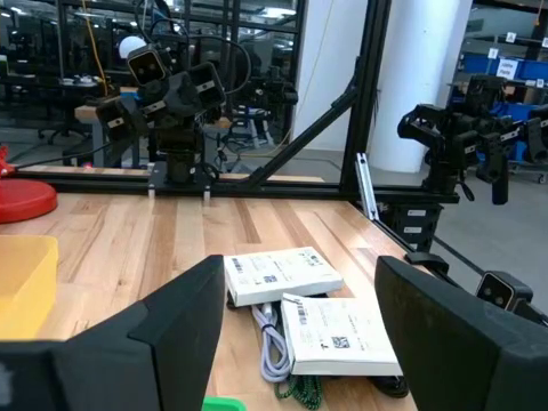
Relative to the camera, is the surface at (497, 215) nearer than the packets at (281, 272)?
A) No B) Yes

A)

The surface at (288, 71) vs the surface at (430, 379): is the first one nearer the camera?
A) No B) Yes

A)

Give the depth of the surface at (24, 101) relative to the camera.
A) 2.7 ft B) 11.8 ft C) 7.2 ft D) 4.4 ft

B)

